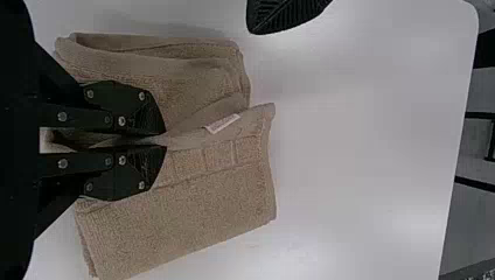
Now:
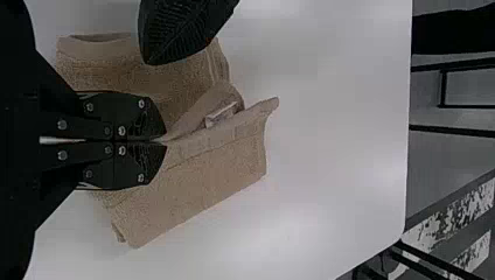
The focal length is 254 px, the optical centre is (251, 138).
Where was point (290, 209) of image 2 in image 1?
[297, 266]
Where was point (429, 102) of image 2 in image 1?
[475, 152]
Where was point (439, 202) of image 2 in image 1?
[478, 268]
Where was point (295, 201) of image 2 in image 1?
[306, 257]
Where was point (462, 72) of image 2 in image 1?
out of view
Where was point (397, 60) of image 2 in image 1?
[450, 106]
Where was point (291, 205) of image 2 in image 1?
[299, 262]
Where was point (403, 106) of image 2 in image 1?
[452, 161]
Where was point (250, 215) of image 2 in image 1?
[248, 267]
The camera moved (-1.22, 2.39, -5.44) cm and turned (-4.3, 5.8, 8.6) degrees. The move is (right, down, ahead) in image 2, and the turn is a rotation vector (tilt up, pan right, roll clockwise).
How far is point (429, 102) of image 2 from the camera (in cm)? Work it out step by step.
In image 1: (475, 152)
Lens distortion: small
Corrected for the turn = (475, 152) rotated by (4.3, -5.8, -8.6) degrees = (432, 103)
Shift in x = 432 − 429 = 3 px, too small to triangulate
Depth by eye ≈ 218.4 cm
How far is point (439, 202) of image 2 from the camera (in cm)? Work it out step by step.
In image 1: (478, 268)
Lens distortion: small
Corrected for the turn = (478, 268) rotated by (4.3, -5.8, -8.6) degrees = (443, 206)
Shift in x = 443 − 439 = 4 px, too small to triangulate
Depth by eye ≈ 249.9 cm
